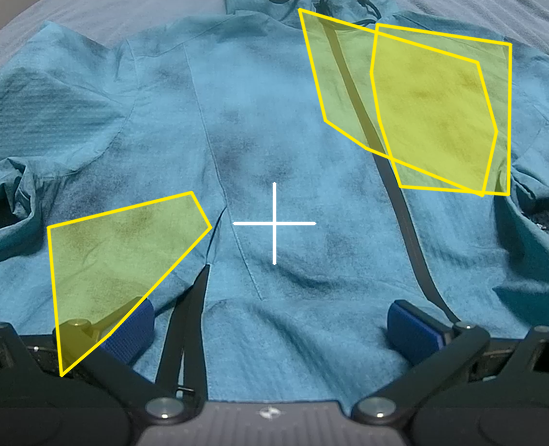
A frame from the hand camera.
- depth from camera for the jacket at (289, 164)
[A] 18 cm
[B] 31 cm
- B
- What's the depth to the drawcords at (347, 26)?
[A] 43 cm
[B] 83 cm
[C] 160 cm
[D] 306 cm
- A
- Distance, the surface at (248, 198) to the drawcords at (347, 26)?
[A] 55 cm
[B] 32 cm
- B
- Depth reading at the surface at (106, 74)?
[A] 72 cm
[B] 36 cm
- B
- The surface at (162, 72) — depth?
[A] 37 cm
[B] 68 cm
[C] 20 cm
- A
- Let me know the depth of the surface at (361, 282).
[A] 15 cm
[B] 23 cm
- B
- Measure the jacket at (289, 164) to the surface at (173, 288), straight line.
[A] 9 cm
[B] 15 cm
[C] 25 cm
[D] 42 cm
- B
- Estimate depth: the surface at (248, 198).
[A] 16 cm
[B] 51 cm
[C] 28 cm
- C
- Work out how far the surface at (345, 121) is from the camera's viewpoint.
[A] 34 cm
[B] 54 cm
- A
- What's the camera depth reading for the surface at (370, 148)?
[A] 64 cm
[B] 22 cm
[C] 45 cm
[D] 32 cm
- D
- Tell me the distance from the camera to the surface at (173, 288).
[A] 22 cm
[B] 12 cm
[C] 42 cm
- A
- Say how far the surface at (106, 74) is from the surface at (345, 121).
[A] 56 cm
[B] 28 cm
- B
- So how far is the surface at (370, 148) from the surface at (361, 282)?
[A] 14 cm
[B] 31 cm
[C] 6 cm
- A
